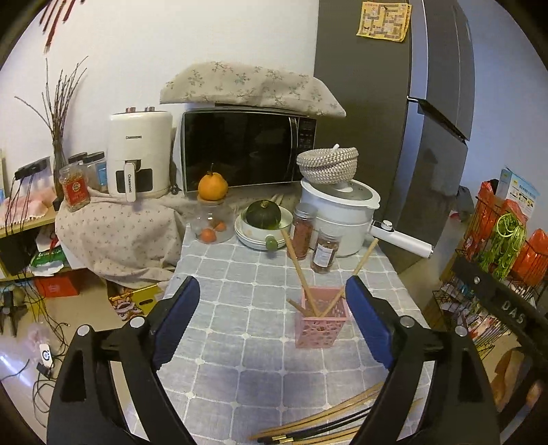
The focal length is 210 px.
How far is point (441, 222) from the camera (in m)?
1.016
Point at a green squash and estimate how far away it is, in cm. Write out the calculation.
Pixel: (263, 214)
Opposite edges: (245, 214), (281, 214)
Span in the image = 281 - 245 = 36 px
True span: about 10.1 cm
Distance from the camera = focal length * true span / span in the image = 210 * 10.1 / 36 = 58.9 cm
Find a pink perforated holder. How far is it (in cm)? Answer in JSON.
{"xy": [312, 331], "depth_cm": 31.4}
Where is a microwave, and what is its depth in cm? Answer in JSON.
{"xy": [253, 145], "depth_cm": 62.8}
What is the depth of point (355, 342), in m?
0.352
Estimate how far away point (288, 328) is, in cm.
38.0
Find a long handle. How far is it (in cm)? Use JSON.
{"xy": [284, 233], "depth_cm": 35.6}
